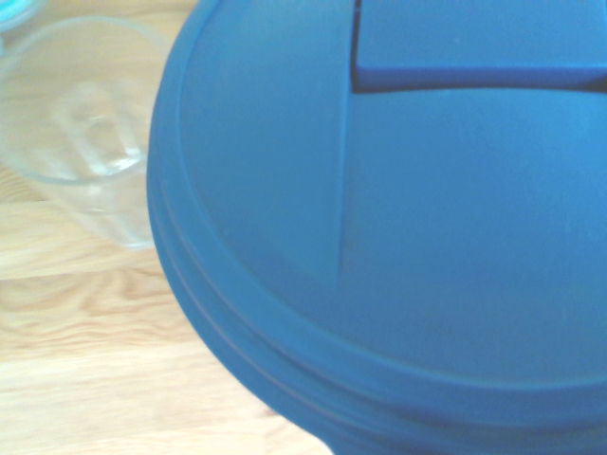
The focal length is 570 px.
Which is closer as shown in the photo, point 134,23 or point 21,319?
point 21,319

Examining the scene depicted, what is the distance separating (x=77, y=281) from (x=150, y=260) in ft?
0.151

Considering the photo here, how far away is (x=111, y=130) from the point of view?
1.330 ft

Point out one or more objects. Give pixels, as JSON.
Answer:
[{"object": "blue lid", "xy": [379, 237]}, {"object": "empty-looking drinking glass", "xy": [86, 161]}]

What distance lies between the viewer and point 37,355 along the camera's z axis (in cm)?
34.9

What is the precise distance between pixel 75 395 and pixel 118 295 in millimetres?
63

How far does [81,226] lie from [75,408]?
0.114m

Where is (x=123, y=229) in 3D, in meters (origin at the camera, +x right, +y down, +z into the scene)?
(-0.115, 0.005, 0.368)

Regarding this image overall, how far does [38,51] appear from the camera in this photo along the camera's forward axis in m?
0.413

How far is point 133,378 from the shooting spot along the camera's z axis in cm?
34.8

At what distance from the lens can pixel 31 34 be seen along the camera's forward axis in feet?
1.415

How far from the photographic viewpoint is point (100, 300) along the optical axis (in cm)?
36.3

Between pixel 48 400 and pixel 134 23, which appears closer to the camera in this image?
pixel 48 400

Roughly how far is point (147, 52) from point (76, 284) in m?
0.174

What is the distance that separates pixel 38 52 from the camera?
41.3 cm

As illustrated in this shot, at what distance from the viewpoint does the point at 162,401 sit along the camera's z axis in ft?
1.130

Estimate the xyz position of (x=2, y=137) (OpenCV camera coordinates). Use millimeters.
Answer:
(-200, -56, 383)

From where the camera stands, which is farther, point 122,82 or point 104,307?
point 122,82
